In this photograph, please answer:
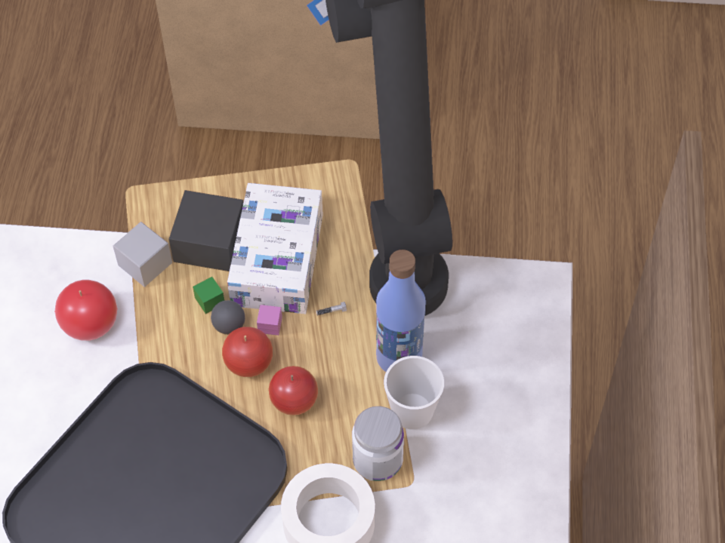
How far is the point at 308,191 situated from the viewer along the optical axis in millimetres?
1987

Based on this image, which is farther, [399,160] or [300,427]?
[300,427]

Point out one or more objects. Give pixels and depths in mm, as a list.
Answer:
- block [143,254]: 1945 mm
- bolt [332,309]: 1948 mm

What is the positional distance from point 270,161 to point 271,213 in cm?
100.5

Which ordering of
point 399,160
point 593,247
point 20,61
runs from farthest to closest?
point 20,61
point 593,247
point 399,160

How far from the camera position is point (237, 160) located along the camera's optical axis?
116.63 inches

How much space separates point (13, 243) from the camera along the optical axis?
2019mm

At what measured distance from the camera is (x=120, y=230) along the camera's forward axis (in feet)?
9.43

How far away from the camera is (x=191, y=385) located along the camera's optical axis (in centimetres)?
189.5

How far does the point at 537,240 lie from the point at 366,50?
19.48 inches

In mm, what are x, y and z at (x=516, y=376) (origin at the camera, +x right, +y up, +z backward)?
(199, -136, -1905)

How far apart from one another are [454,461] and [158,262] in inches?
18.80

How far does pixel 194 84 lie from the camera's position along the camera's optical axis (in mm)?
2886

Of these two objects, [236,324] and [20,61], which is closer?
[236,324]

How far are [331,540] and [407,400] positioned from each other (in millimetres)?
231

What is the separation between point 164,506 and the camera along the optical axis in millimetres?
1808

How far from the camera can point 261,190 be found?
1988 millimetres

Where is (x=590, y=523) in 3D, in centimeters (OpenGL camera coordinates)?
(37.6, -41.4, -242.3)
